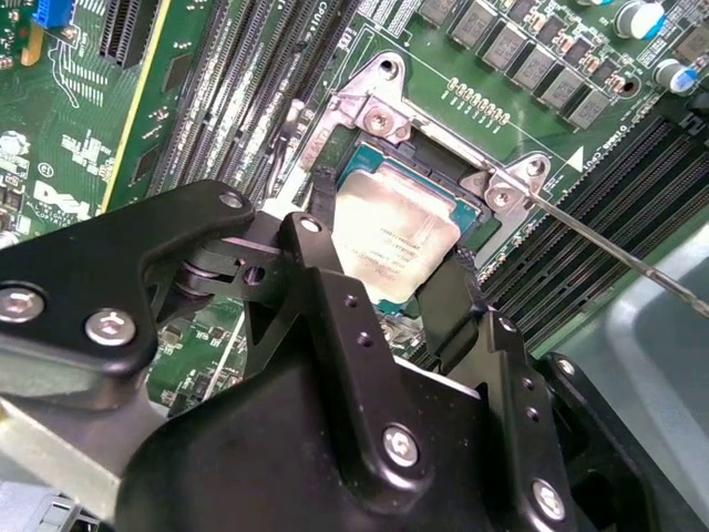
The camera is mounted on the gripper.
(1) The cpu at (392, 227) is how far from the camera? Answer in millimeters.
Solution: 142 mm.
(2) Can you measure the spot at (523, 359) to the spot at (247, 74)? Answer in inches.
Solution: 4 in.
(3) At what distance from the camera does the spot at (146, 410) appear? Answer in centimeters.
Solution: 6 cm.
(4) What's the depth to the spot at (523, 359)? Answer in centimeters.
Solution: 11 cm.
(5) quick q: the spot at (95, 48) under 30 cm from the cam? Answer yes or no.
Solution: Yes.
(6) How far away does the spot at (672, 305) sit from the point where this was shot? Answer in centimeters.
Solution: 15 cm.
